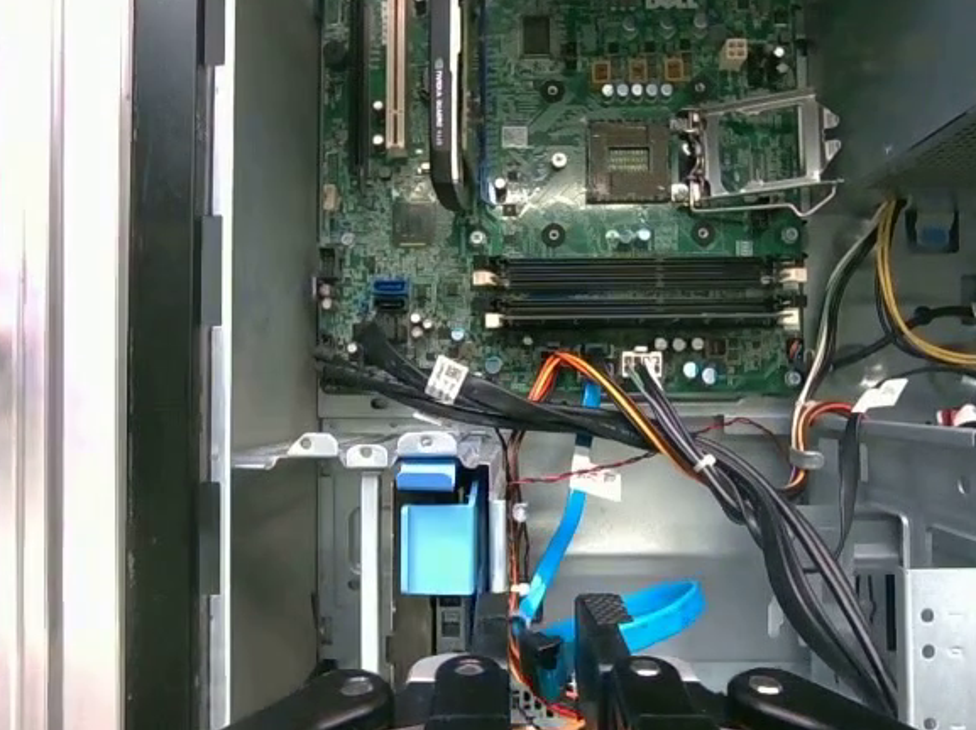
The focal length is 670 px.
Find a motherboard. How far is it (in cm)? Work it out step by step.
Location: (515, 97)
Edge pixels: (322, 174), (794, 174)
Size in pixels = 794 - 322 = 472 px
Physical size ≈ 23.8 cm
Depth = focal length * physical size / size in pixels = 670 * 23.8 / 472 = 33.8 cm
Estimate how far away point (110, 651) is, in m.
0.362
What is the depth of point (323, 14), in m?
0.348
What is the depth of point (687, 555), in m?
0.350
